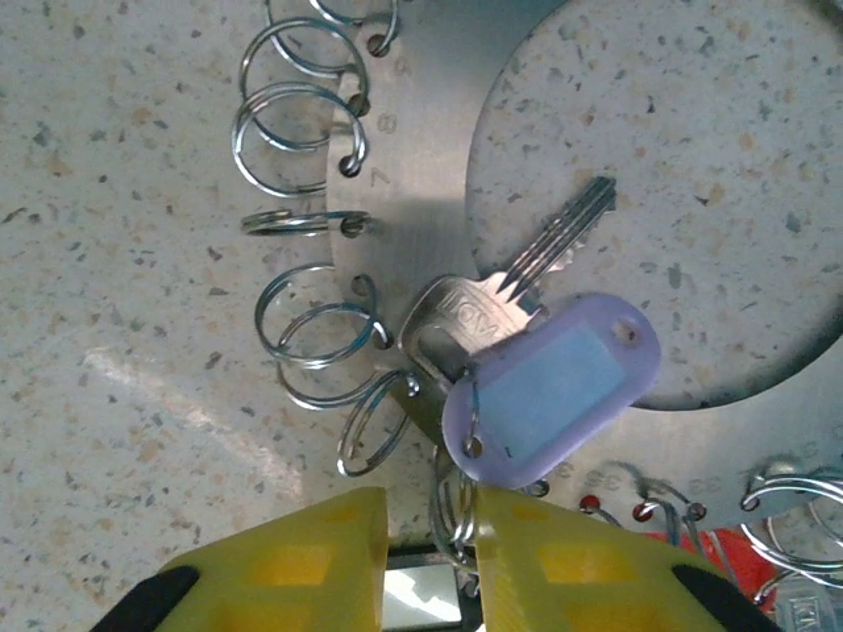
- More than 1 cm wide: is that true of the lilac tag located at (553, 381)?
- yes
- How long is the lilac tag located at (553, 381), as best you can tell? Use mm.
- 49 mm
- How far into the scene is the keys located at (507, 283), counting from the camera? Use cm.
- 10.5 cm
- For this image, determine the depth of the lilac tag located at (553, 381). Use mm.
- 103 mm
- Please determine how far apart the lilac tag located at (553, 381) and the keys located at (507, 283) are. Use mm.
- 22 mm
